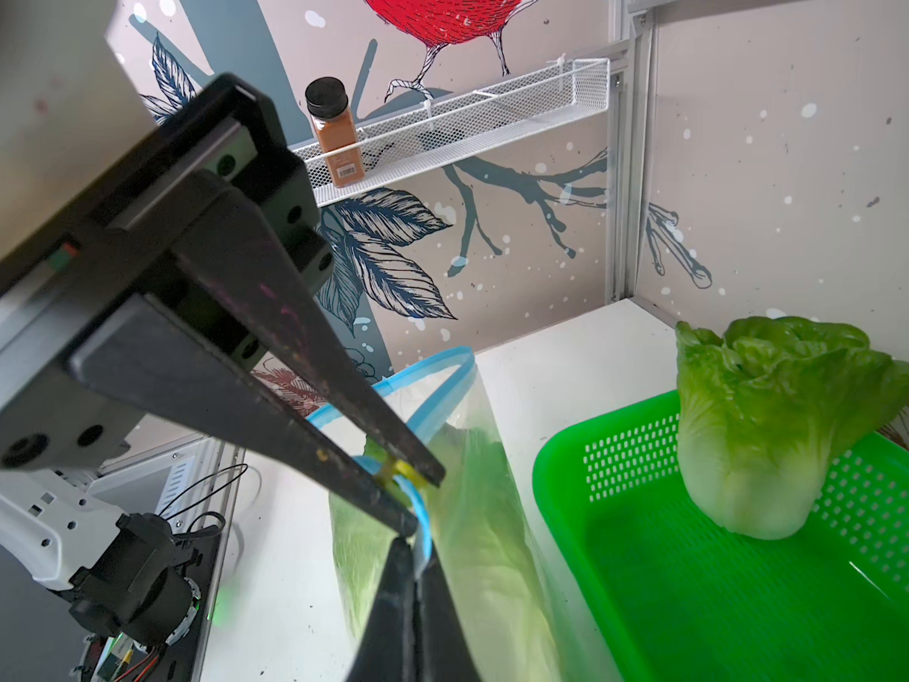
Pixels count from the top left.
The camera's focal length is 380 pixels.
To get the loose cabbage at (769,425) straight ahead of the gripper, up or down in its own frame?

Down

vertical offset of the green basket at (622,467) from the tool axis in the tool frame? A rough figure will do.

Down by 8 in

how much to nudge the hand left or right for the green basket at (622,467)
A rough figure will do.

Right by 9 in

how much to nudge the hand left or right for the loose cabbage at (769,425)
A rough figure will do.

Right by 11 in

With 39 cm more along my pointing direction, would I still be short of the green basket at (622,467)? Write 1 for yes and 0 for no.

0

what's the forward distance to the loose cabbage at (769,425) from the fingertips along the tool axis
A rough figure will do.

Approx. 7 in

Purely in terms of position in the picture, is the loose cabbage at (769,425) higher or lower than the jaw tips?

Higher

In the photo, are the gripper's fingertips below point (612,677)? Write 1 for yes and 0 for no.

0

